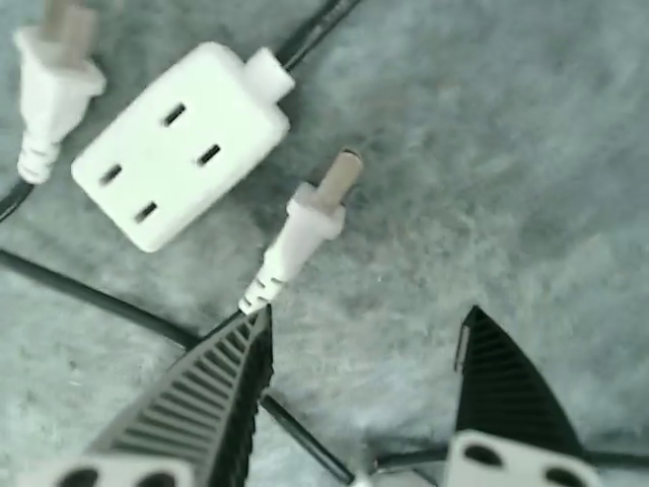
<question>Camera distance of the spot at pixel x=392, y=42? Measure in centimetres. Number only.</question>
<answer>11.8</answer>
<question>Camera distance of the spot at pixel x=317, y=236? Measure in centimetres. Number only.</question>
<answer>12.5</answer>
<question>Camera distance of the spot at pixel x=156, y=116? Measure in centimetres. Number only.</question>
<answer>11.5</answer>
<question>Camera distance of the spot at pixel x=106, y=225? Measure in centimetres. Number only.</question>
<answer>14.7</answer>
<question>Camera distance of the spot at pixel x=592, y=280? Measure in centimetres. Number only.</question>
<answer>13.4</answer>
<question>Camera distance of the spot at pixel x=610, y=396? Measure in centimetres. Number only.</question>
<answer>14.7</answer>
